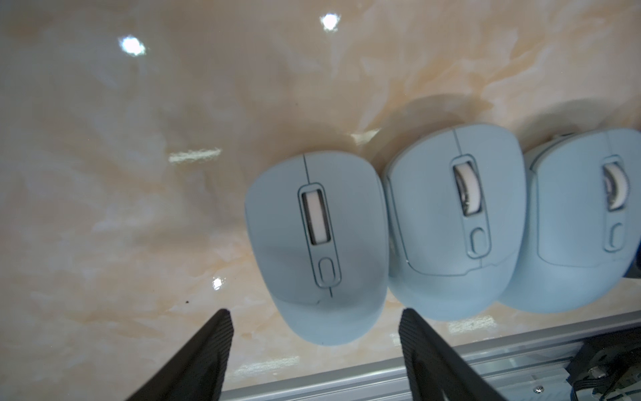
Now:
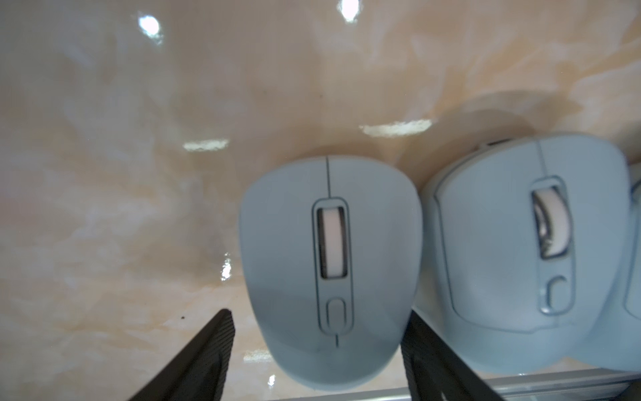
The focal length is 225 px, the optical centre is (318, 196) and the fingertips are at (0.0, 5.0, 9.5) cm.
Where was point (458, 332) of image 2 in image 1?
[414, 281]
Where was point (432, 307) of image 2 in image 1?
[394, 265]
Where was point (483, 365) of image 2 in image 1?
[440, 310]
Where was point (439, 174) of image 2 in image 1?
[391, 160]
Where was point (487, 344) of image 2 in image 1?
[436, 289]
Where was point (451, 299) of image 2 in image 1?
[405, 254]
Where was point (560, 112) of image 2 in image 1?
[478, 109]
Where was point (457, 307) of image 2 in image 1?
[411, 261]
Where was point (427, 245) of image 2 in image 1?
[388, 213]
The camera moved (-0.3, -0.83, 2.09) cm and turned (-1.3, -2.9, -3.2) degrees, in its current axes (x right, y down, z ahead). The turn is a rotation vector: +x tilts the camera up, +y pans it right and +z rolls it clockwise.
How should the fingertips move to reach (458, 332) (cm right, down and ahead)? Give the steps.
Same point in image 1: (414, 281)
Lens distortion: small
Without the rotation = (414, 281) rotated by (1.3, 2.9, 3.2) degrees = (422, 283)
Shift in y = 283 - 332 = -49 px
Pixels from centre = 283 - 196 = 87 px
Depth = (focal length * move down - pixels from centre * move ahead) / shift = (225 * (-0.83) - 87 * 2.09) / (-49) = (-186.75 - 181.83) / (-49) = -368.58 / (-49) = 7.5 cm
Right of the camera ≈ 4.7 cm
Down from the camera ≈ 4.3 cm
Offset = (right, down, depth) - fingertips = (4.7, 4.3, 7.5) - (0.0, 5.0, 9.5) = (4.7, -0.7, -2.0) cm
Is that point where the fingertips would close? maybe
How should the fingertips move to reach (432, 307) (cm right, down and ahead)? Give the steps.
Same point in image 1: (394, 265)
Lens distortion: small
Without the rotation = (394, 265) rotated by (1.3, 2.9, 3.2) degrees = (402, 265)
Shift in y = 265 - 307 = -42 px
Pixels from centre = 265 - 196 = 69 px
Depth = (focal length * move down - pixels from centre * move ahead) / shift = (225 * (-0.83) - 69 * 2.09) / (-42) = (-186.75 - 144.21) / (-42) = -330.96 / (-42) = 7.9 cm
Right of the camera ≈ 4.0 cm
Down from the camera ≈ 3.7 cm
Offset = (right, down, depth) - fingertips = (4.0, 3.7, 7.9) - (0.0, 5.0, 9.5) = (4.0, -1.3, -1.6) cm
Is that point where the fingertips would close? no
